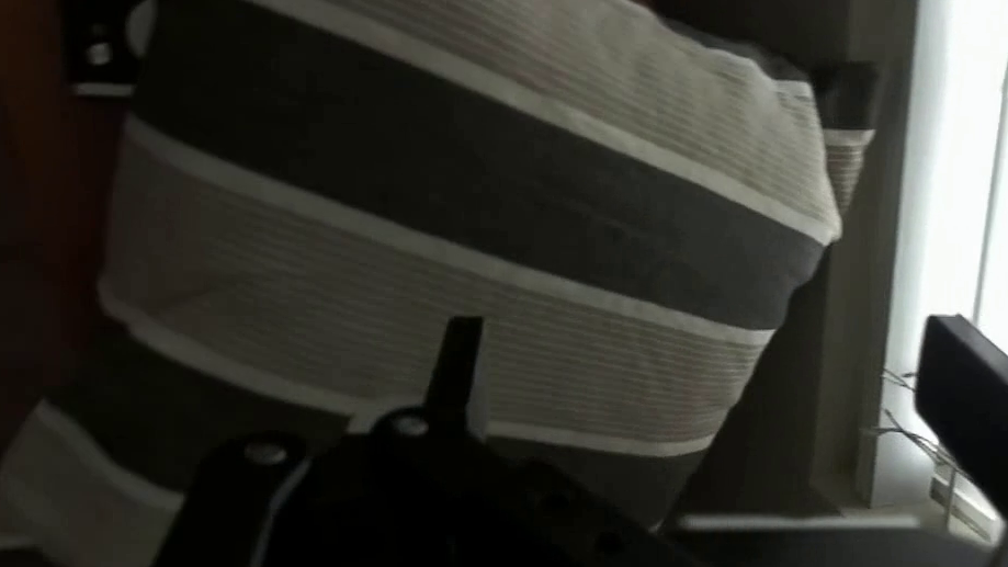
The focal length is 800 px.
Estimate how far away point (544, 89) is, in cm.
36.3
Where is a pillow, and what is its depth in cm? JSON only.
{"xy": [464, 172], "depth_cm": 36.0}
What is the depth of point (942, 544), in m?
0.09
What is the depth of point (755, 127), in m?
0.41
